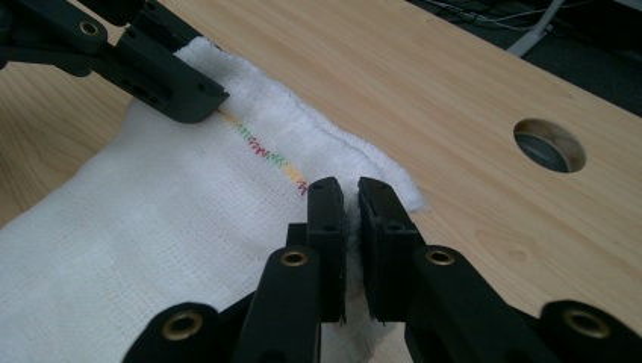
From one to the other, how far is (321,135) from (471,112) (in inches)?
6.53

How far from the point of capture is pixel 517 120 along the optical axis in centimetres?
23.8

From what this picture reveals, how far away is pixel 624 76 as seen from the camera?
147.4cm

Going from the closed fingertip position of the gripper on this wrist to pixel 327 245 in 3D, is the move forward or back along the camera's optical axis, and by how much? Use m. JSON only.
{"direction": "back", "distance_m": 0.041}

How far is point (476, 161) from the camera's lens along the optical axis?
0.212m

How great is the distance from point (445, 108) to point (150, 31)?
19.3cm

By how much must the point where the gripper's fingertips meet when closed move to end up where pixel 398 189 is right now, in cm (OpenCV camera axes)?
(1.9, -0.3, 0.5)

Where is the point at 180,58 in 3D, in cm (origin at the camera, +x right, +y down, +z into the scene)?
(-5.2, -4.6, 12.2)

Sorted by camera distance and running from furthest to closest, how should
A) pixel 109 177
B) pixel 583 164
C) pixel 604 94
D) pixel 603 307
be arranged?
pixel 604 94 > pixel 583 164 > pixel 603 307 > pixel 109 177

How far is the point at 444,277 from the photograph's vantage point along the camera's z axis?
6.1 cm

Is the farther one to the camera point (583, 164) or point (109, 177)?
point (583, 164)

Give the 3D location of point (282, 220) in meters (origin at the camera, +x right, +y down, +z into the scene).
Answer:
(-0.012, 0.013, 0.106)

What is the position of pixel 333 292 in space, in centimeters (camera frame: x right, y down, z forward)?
(0.3, 2.5, 7.3)

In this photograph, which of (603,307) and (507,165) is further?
(507,165)

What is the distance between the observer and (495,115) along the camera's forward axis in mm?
239

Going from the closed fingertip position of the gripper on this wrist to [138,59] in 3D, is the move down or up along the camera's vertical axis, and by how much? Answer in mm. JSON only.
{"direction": "up", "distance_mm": 48}

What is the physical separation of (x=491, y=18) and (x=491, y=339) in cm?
200.1

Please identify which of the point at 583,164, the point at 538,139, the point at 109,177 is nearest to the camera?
the point at 109,177

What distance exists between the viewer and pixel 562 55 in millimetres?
1524

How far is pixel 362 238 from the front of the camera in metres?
0.089

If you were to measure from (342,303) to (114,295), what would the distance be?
0.078 metres

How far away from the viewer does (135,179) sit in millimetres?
133

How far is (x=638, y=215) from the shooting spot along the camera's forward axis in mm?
200

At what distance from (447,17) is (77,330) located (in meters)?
1.919

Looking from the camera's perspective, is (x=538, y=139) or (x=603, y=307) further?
(x=538, y=139)

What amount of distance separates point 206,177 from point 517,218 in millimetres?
172

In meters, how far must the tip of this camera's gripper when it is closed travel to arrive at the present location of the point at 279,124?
0.038
